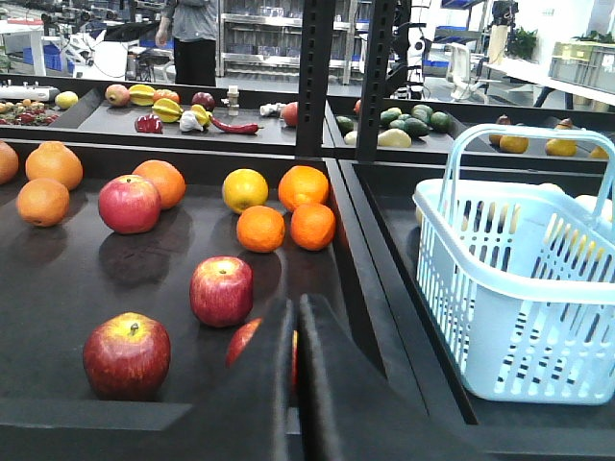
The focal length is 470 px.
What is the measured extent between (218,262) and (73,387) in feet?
0.617

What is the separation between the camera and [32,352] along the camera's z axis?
49.3 cm

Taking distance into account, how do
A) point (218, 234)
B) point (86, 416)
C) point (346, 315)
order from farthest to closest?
1. point (218, 234)
2. point (346, 315)
3. point (86, 416)

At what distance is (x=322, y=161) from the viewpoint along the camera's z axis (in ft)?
3.252

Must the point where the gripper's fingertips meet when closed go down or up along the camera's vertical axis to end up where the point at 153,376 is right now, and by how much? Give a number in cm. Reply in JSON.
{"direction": "down", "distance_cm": 11.2}

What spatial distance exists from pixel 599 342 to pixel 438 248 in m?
0.179

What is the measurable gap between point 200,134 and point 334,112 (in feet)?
1.919

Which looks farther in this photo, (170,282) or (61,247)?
(61,247)

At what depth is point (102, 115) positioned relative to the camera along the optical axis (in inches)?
59.33

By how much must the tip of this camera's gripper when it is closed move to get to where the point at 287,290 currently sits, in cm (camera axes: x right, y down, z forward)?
(-1.4, 7.8, 52.0)

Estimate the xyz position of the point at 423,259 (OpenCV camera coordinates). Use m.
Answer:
(0.164, 0.065, 0.624)

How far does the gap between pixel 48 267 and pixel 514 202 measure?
0.637 meters

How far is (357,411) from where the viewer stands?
70 mm

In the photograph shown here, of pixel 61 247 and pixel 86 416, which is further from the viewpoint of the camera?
pixel 61 247

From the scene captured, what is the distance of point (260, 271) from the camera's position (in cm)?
68.2

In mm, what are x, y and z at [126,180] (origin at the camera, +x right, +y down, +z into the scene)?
(-269, -48, 748)

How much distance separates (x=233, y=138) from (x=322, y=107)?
1.351 feet

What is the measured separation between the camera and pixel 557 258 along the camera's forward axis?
1.981 ft

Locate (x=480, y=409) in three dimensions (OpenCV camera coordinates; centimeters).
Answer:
(17.6, 19.2, 46.3)

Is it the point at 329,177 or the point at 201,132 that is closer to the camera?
the point at 329,177

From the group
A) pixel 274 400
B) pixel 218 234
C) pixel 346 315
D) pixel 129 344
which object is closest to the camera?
pixel 274 400

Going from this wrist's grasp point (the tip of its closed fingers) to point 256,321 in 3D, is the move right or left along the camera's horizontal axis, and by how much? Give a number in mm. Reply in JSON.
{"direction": "left", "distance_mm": 39}

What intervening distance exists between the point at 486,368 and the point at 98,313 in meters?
0.428

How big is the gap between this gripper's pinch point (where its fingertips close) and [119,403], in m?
0.288

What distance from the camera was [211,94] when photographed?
5.550ft

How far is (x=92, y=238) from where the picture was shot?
2.427ft

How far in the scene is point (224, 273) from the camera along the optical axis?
1.760ft
